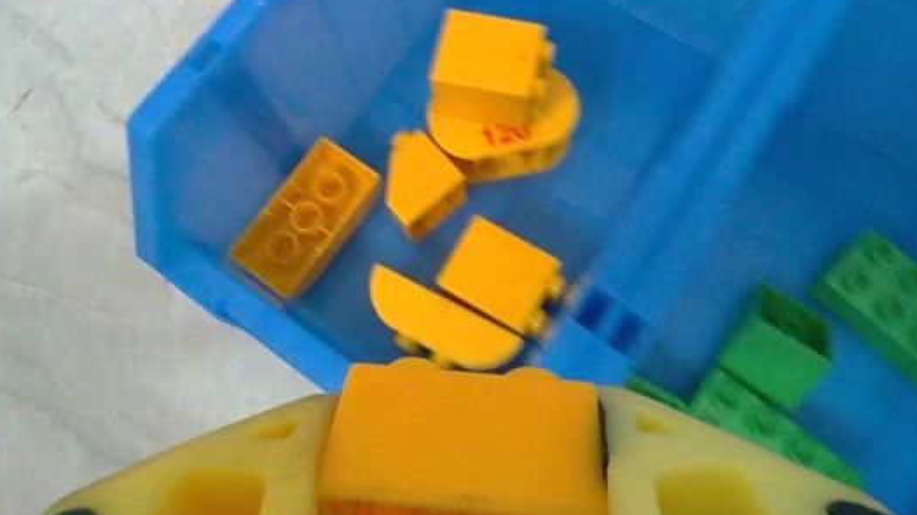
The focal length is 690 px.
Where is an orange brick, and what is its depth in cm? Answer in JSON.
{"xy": [463, 444], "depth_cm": 7.3}
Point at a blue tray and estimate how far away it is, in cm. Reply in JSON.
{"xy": [201, 252], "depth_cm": 25.5}
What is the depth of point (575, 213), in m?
0.30
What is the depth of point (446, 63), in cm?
26.3
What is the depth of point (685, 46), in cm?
31.3
